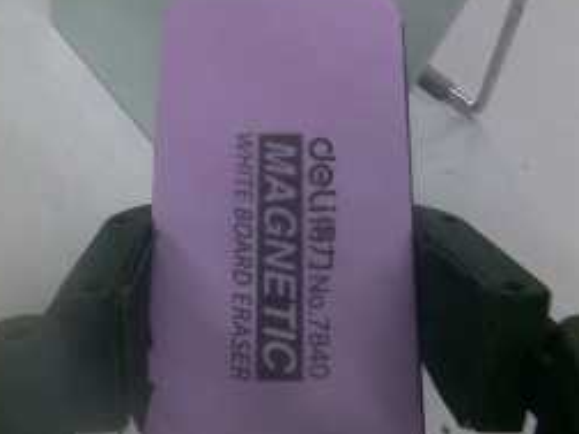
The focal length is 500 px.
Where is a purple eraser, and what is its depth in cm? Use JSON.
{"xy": [286, 366], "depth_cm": 7.8}
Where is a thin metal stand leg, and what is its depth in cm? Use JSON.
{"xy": [435, 83], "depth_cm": 25.6}
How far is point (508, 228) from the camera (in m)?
0.214
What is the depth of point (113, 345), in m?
0.068
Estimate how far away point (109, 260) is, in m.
0.076
